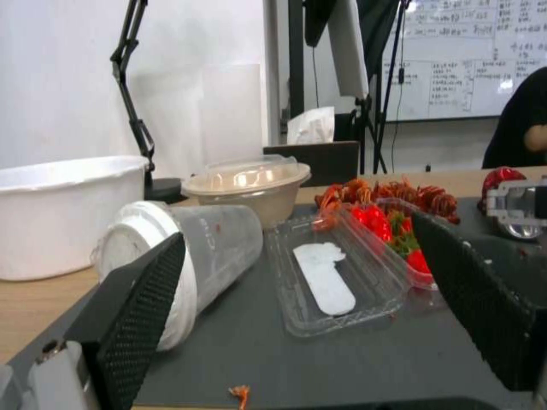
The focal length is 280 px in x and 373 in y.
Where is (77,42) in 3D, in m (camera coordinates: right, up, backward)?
(-0.524, 0.334, -0.734)

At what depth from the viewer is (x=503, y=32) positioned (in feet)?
7.289

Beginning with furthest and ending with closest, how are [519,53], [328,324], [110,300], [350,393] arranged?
[519,53] → [328,324] → [350,393] → [110,300]

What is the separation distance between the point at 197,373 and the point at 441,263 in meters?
0.168

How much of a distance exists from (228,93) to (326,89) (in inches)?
71.84

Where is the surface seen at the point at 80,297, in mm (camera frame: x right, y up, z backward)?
(-214, -74, -304)

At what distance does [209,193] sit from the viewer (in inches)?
14.17

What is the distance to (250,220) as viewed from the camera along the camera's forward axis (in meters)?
0.307

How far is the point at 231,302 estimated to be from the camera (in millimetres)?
270

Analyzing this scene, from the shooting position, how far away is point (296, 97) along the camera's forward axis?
87.3 centimetres

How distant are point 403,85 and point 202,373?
8.568 ft

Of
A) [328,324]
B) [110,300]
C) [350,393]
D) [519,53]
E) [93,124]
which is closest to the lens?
[110,300]

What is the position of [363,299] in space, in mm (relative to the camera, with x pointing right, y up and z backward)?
(83, -62, -252)

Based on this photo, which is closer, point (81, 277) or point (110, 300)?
point (110, 300)

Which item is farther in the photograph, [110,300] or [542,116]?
[542,116]

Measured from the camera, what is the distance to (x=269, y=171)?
1.563 ft

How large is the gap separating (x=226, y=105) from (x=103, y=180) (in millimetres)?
417

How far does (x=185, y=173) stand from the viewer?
2.599 feet

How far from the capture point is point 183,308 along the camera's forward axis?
195mm

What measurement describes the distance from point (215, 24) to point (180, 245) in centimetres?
71.4

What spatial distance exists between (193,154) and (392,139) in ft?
7.729

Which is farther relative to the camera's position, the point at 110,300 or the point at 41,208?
the point at 41,208

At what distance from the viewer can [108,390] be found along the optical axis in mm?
65
